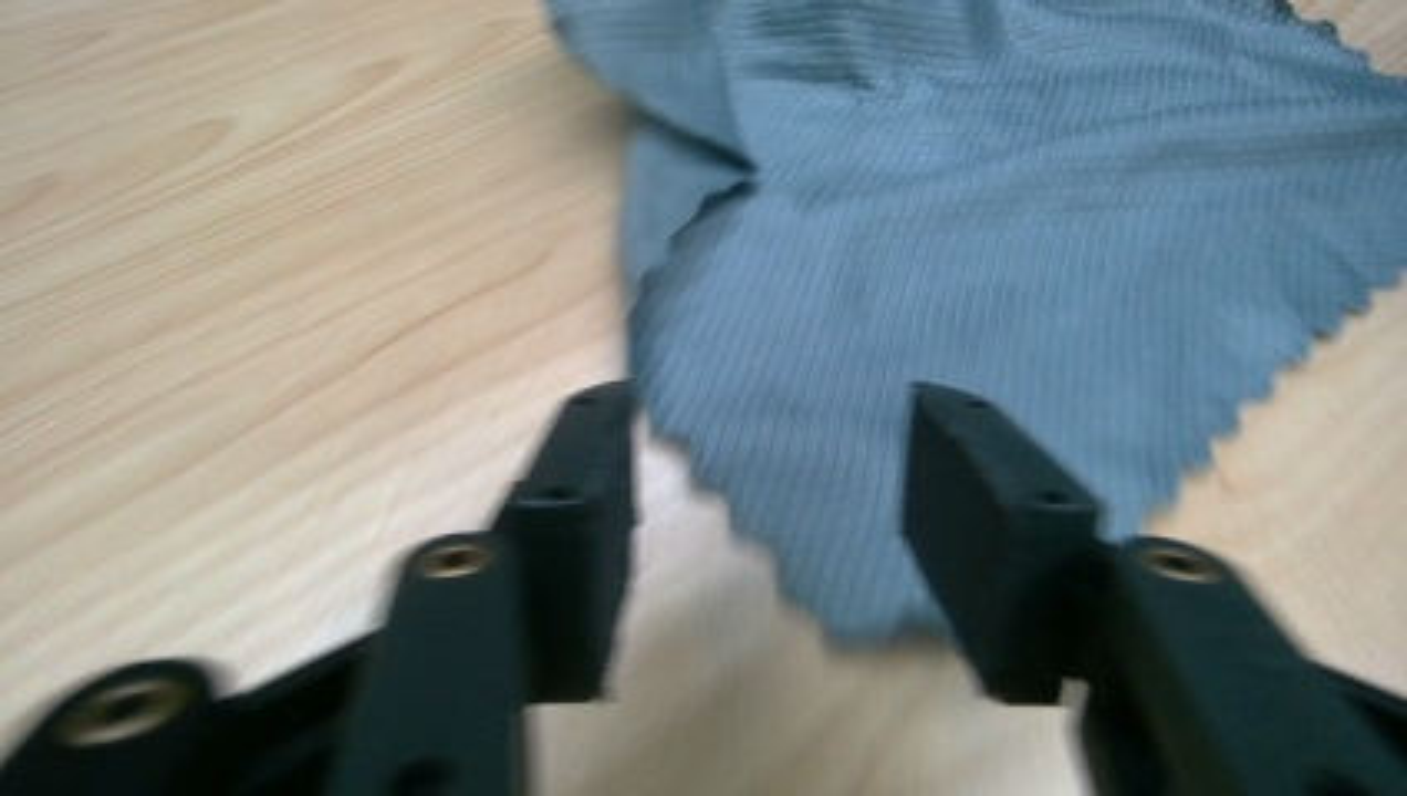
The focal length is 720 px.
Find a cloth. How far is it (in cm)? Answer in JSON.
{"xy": [997, 250], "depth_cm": 17.3}
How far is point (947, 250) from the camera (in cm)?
17.3
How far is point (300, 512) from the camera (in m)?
0.136
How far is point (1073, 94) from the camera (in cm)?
20.4
